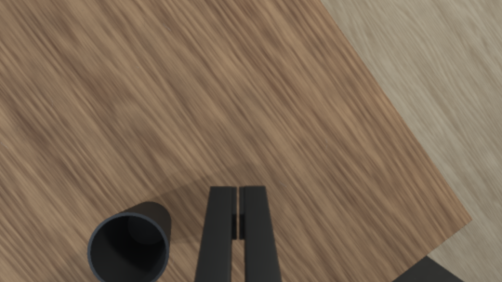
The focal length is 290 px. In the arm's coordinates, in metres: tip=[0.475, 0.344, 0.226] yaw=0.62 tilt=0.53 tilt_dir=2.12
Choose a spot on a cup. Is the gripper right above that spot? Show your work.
Cup: at (131, 248)
Spot straight below the gripper: (230, 144)
Offset right in the image ≈ -0.115 m
Offset up in the image ≈ -0.118 m
Image right, in the arm's axes = (cos(yaw), sin(yaw)) = (cos(0.62), sin(0.62)) = (0.814, 0.581)
Image up, in the arm's axes = (-sin(yaw), cos(yaw)) = (-0.581, 0.814)
Move = offset right × image right + offset up × image up = -0.115 × (0.814, 0.581) + (-0.118) × (-0.581, 0.814) = (-0.025, -0.163) m
Goal = tip + move = (0.475, 0.344) + (-0.025, -0.163) = (0.450, 0.181) m
Distance to move = √((-0.025)² + (-0.163)²) = 0.165 m
Lined up (within 0.02 m)? 0.165 ≥ 0.02, so no
